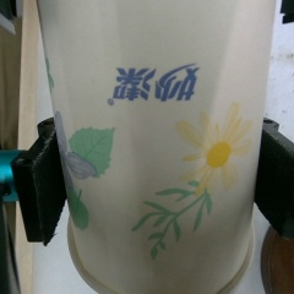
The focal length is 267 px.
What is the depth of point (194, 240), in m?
0.07
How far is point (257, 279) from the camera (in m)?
0.19
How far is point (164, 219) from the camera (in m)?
0.07
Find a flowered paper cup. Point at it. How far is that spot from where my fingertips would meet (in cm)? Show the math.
Where the fingertips would meet: at (154, 162), depth ≈ 11.2 cm
Flowered paper cup: at (152, 123), depth ≈ 6.3 cm
Ahead = object depth − fingertip depth = 6.3 − 11.2 = -4.9 cm
Right of the fingertips ≈ -0.4 cm
Down from the fingertips ≈ -1.2 cm
Distance = √(ahead² + right² + down²) = √((-4.9)² + (-0.4)² + (-1.2)²) = 5.1 cm
